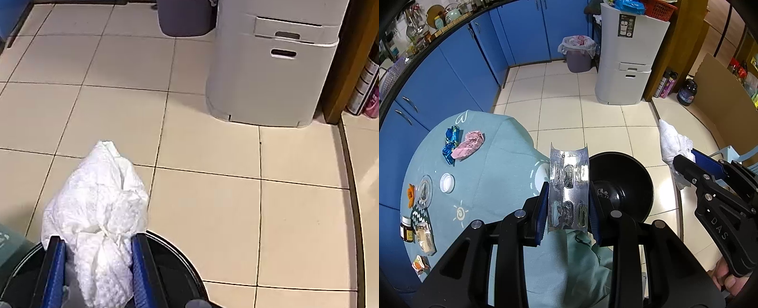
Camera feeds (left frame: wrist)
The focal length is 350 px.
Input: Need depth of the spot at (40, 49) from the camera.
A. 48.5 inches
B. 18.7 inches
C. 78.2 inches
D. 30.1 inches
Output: A
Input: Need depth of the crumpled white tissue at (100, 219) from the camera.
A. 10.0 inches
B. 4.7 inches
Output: B
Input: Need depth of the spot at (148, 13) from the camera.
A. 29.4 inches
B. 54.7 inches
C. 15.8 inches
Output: B
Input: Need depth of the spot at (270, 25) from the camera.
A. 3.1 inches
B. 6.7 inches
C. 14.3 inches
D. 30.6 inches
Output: D
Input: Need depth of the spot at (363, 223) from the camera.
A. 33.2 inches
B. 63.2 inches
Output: A
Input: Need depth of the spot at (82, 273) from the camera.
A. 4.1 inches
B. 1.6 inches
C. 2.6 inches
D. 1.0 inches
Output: A
